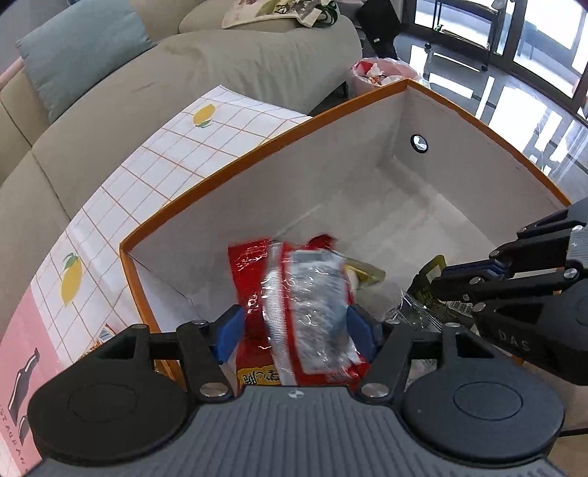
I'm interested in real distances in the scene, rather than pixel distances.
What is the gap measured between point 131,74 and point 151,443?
2.828ft

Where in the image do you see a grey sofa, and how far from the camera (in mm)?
(110, 92), 528 mm

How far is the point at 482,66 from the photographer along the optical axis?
1212 millimetres

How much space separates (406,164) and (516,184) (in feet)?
0.460

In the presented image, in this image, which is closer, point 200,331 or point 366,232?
point 200,331

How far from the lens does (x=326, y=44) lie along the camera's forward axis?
67.0cm

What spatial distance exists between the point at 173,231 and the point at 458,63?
2.071 m

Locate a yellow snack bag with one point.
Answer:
(364, 272)

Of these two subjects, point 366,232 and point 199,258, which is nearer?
point 199,258

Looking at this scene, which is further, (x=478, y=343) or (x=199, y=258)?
(x=199, y=258)

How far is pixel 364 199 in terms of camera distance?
291 mm

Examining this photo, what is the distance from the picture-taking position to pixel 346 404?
0.183 ft

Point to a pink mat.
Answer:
[22, 330]

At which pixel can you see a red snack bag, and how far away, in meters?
(309, 305), 0.145 meters

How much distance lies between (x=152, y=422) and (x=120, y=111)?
2.114 ft

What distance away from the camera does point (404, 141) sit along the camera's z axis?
28.2cm

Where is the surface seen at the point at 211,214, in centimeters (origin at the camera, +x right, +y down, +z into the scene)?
(-6.3, -2.3, 19.7)

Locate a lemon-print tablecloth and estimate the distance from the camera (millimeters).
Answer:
[154, 176], 351 millimeters

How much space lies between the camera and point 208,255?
221 mm

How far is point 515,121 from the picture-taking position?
1153 millimetres

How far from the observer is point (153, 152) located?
38.2 centimetres

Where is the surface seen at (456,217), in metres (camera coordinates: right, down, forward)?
(0.182, -0.033, 0.271)
